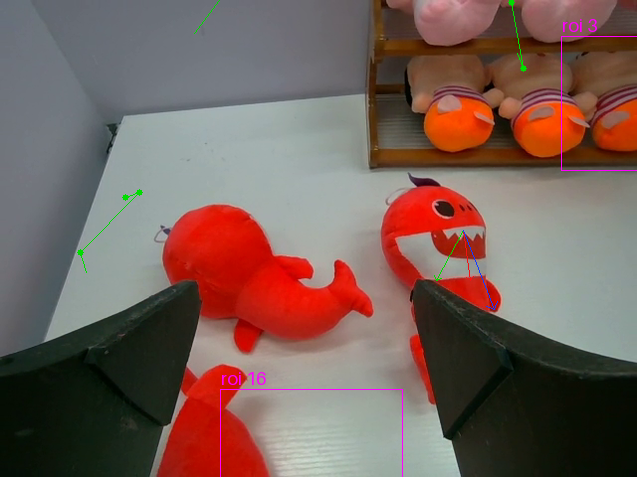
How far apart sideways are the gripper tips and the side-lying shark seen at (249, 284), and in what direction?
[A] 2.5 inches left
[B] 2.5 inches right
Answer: A
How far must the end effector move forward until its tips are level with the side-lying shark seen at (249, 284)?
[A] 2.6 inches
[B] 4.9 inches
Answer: B
